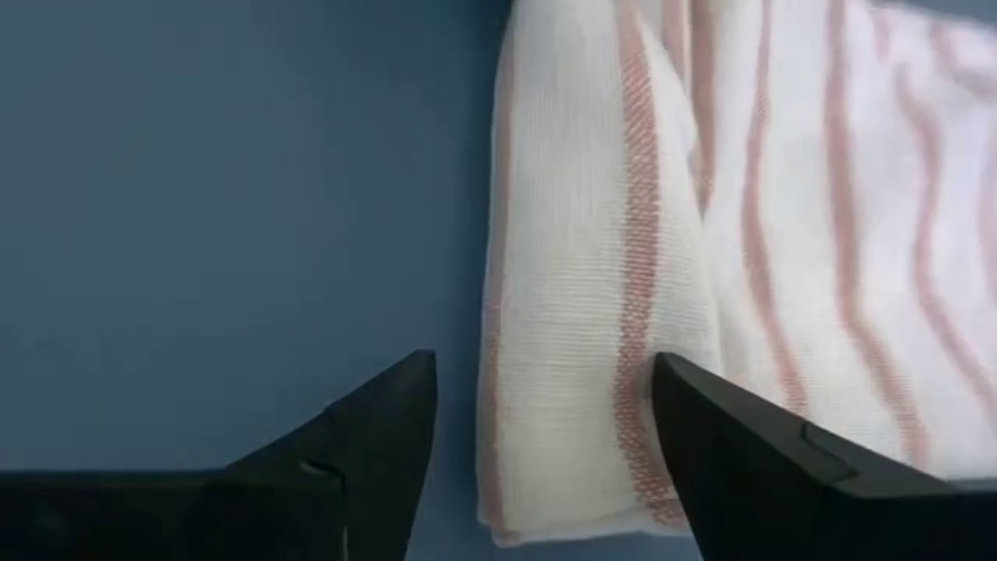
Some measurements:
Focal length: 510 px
Checking alignment with the cloth at (745, 178): does the arm go left or right?
Answer: right
How far ahead, along the approach direction, is the cloth at (745, 178) from the gripper fingers?
Answer: 6 cm
Give the vertical distance between the gripper's pointing direction and the cloth at (745, 178) in the hand-mounted camera view.
Answer: up by 3 cm
